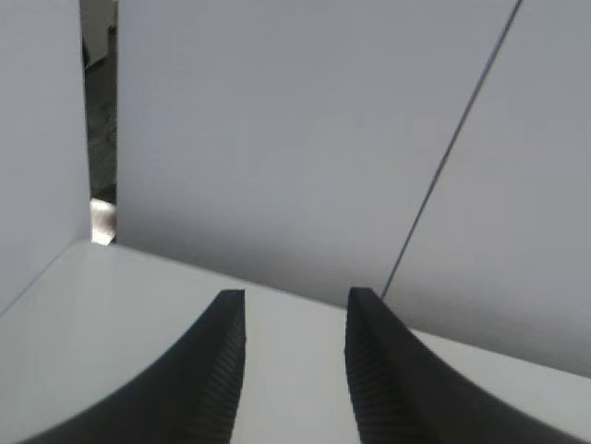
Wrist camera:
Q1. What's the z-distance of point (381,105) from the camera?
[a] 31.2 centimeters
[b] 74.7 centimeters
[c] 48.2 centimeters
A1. [c]

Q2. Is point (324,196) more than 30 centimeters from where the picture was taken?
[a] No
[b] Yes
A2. [b]

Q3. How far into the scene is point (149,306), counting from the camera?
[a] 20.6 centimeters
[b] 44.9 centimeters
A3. [b]

